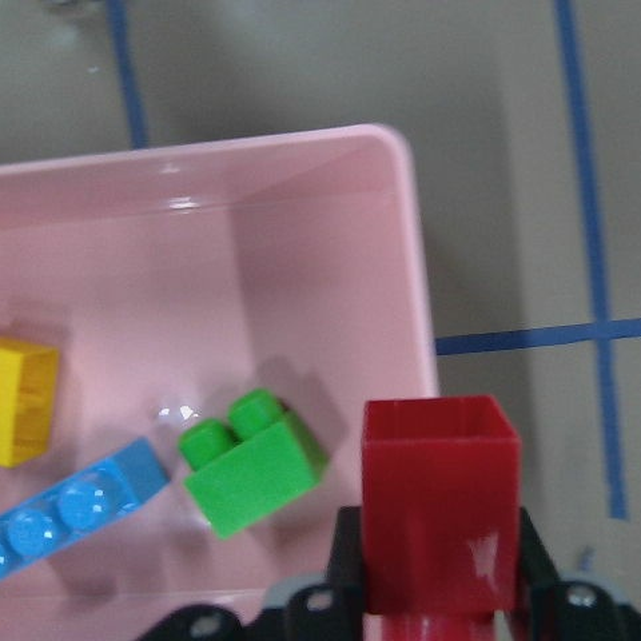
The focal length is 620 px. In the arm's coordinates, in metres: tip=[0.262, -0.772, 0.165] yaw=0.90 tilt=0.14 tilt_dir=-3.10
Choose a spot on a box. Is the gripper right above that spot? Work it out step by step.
Box: at (194, 274)
Going straight down, the gripper lands at: (431, 544)
Offset right in the picture ~ -0.126 m
Offset up in the picture ~ 0.084 m
Picture right, in the arm's axes = (cos(yaw), sin(yaw)) = (cos(0.90), sin(0.90)) = (0.622, 0.783)
Picture up, in the arm's axes = (-sin(yaw), cos(yaw)) = (-0.783, 0.622)
Move = offset right * picture right + offset up * picture up = -0.126 * (0.622, 0.783) + 0.084 * (-0.783, 0.622) = (-0.144, -0.046) m
Goal = tip + move = (0.262, -0.772) + (-0.144, -0.046) = (0.118, -0.818) m
Distance to move = sqrt((-0.144)**2 + (-0.046)**2) = 0.151 m
Lined up (within 0.02 m)? 0.151 >= 0.02, so no
